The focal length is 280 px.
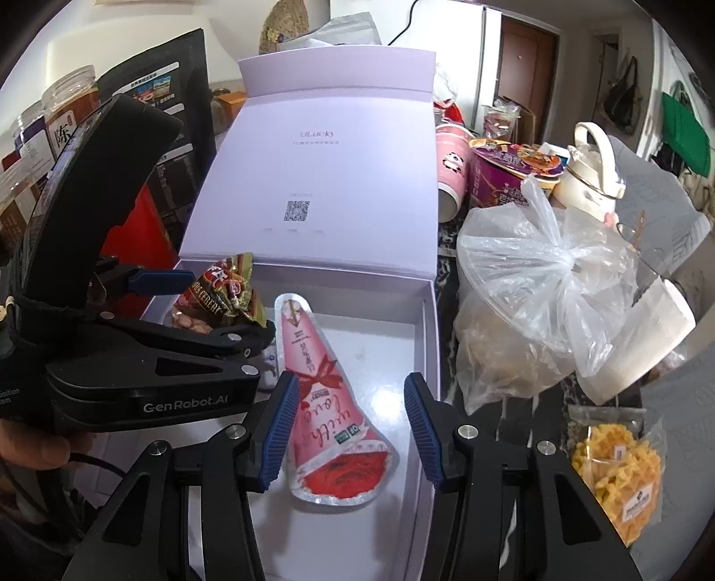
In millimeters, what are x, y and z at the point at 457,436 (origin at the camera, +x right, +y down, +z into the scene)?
(33, 40, 74)

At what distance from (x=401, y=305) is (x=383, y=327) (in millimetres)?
27

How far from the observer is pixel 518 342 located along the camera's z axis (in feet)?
0.458

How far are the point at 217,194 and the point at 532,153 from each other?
0.403 meters

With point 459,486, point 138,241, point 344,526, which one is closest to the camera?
point 459,486

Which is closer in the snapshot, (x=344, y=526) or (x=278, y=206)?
(x=344, y=526)

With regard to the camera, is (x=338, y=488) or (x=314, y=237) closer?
(x=338, y=488)

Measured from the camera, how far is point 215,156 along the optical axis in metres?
0.237

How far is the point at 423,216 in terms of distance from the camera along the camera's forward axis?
20.0 cm

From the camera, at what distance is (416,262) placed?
0.638 ft

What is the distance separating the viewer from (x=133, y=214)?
0.572 feet

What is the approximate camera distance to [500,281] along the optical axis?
148 millimetres

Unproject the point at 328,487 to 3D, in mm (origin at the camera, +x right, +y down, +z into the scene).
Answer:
(-14, 108, 138)

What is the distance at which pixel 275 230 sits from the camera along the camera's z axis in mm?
209

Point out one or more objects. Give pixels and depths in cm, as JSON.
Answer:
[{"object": "box", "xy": [427, 322], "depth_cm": 18.8}]

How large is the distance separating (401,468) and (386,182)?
21.5 centimetres

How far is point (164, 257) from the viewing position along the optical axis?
227mm

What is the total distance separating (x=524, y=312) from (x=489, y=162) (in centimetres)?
22.4
